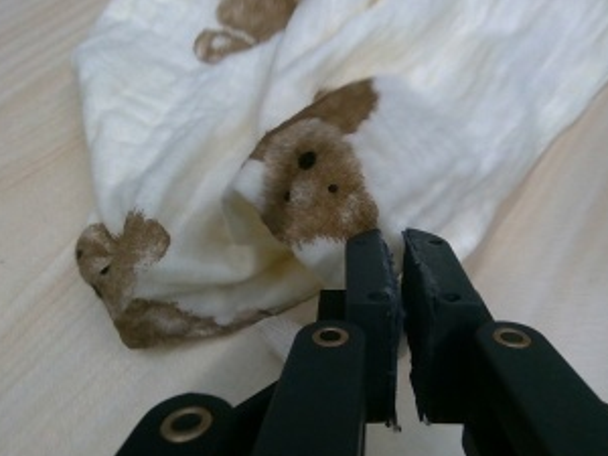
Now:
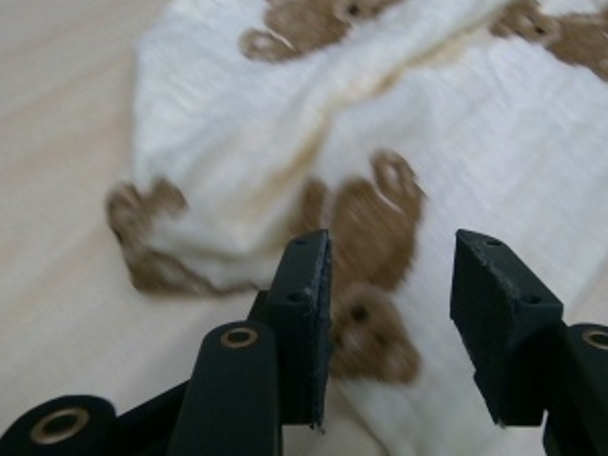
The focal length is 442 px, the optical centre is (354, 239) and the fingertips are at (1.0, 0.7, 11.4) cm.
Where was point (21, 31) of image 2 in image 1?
out of view
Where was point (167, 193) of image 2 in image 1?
[144, 230]
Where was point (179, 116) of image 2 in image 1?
[139, 134]
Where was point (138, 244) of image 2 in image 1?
[122, 296]
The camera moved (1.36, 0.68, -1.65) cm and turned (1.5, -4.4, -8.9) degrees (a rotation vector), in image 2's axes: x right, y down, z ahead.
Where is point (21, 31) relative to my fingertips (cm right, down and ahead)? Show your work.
In image 1: out of view, so can't triangulate
Estimated depth ≈ 18.8 cm
Right of the camera ≈ -14.4 cm
Down from the camera ≈ -9.0 cm
Offset = (right, down, depth) - fingertips = (-14.4, -9.0, 18.8) - (1.0, 0.7, 11.4) = (-15.4, -9.7, 7.4) cm
Would closing now pinch that exact spot? no
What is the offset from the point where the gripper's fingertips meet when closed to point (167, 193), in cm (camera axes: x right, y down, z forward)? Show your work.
In image 1: (144, 230)
Lens distortion: small
With the camera's turn undone = (144, 230) rotated by (-1.5, 4.4, 8.9) degrees = (187, 213)
Shift in x = 187 - 167 = 20 px
Pixels from centre = 187 - 354 = -167 px
Depth = (focal length × move right - pixels from centre × move ahead) / shift = (442 × 1.36 - (-167) × (-1.65)) / 20 = (601.12 - 275.55) / 20 = 325.57 / 20 = 16.3 cm
Right of the camera = (x - centre x) × depth / focal length = (167 - 354) × 16.3 / 442 = -6.9 cm
Down from the camera = (y - centre y) × depth / focal length = (193 - 239) × 16.3 / 442 = -1.7 cm
Offset = (right, down, depth) - fingertips = (-6.9, -1.7, 16.3) - (1.0, 0.7, 11.4) = (-7.9, -2.4, 4.9) cm
Would closing now pinch that exact spot? no
